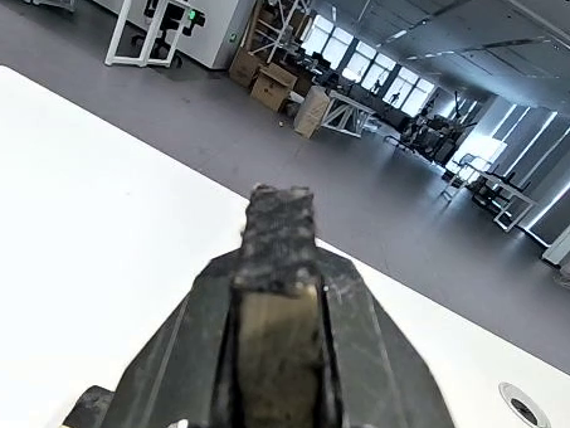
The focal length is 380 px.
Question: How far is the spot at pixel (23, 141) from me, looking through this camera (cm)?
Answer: 35.6 cm.

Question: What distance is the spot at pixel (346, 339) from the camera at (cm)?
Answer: 6.1 cm.

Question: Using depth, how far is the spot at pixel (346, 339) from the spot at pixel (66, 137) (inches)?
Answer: 16.5 in.

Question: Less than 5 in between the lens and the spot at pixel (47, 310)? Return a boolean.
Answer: False

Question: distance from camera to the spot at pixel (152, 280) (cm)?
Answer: 28.3 cm.

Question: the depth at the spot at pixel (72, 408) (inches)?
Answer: 6.6 in.

